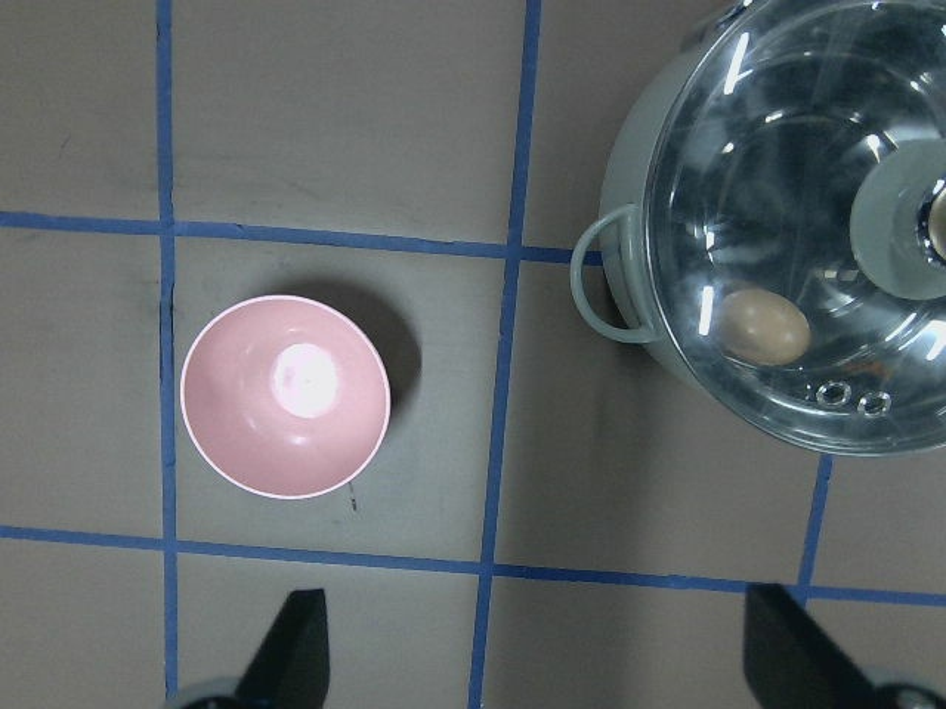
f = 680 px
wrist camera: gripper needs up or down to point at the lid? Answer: up
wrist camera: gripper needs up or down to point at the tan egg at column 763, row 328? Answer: up
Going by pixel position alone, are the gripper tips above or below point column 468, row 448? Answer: Below
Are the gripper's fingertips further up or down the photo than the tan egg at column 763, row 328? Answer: Down
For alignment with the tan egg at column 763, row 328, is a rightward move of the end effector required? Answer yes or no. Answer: Yes
